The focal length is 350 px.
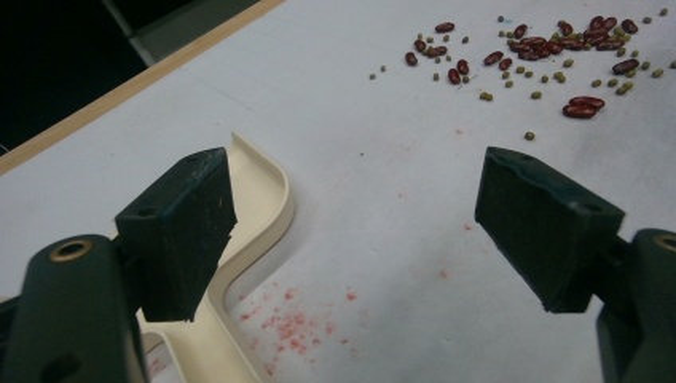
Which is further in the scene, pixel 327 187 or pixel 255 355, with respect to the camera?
pixel 327 187

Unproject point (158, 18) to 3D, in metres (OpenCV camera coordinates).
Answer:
(-0.749, -0.723, 1.431)

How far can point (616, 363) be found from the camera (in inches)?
2.56

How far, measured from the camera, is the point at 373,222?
194 mm

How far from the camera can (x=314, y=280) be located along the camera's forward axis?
7.09 inches

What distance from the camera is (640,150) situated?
0.598ft

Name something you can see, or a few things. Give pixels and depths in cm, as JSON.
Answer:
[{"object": "beans", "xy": [555, 47], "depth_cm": 24.7}]

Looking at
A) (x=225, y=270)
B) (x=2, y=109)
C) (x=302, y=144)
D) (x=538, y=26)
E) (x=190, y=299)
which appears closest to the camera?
(x=190, y=299)

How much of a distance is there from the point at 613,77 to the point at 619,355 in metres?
0.223

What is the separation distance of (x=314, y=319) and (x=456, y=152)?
0.420 ft

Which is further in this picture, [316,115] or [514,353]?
[316,115]

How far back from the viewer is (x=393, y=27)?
1.070ft

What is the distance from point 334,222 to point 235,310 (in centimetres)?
7.0

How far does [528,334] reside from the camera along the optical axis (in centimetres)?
14.2

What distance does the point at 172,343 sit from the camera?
160 mm

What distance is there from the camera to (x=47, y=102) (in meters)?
1.396

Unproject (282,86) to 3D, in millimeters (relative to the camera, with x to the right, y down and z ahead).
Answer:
(-49, -93, 307)

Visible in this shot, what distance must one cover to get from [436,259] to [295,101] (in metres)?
0.180
